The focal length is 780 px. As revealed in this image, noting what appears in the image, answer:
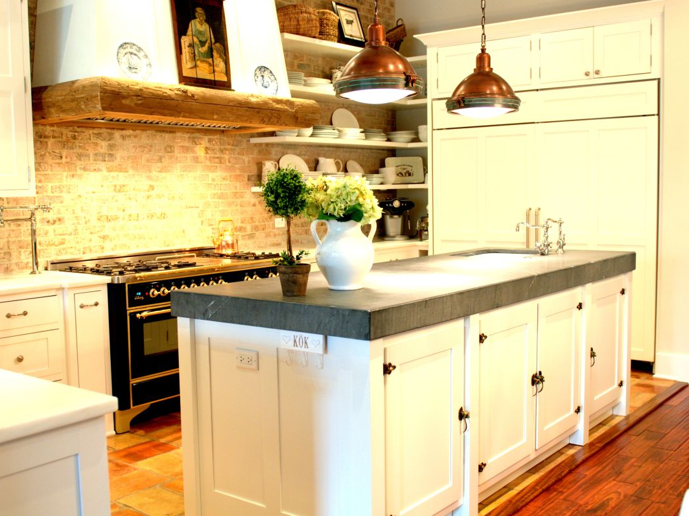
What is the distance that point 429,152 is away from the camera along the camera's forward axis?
6.47m

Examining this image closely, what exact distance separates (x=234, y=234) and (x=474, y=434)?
120 inches

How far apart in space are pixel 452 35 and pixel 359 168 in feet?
4.60

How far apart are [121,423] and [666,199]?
3.89 meters

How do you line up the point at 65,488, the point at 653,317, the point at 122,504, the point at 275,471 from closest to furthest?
the point at 65,488
the point at 275,471
the point at 122,504
the point at 653,317

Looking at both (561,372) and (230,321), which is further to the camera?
(561,372)

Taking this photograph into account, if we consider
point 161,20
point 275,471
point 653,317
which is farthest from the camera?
point 653,317

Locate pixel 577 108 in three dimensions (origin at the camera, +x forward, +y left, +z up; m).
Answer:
(5.71, -1.70, 1.10)

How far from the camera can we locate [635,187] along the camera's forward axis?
5542 mm

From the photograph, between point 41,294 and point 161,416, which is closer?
point 41,294

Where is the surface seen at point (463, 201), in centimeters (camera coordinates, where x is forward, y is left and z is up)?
(634, -97, 46)

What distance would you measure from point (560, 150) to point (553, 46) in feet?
2.50

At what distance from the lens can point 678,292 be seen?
544 centimetres

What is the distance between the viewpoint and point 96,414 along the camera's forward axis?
5.42 ft

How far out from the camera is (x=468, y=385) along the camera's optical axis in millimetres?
3065

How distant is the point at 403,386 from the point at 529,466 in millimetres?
1311

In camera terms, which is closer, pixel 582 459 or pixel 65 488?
pixel 65 488

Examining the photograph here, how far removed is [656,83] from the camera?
541cm

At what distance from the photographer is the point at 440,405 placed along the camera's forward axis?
2.93 meters

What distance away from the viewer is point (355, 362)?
8.43 ft

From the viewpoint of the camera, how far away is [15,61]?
13.3ft

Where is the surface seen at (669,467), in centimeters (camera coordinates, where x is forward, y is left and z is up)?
(375, -156, -100)

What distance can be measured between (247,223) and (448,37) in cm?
220
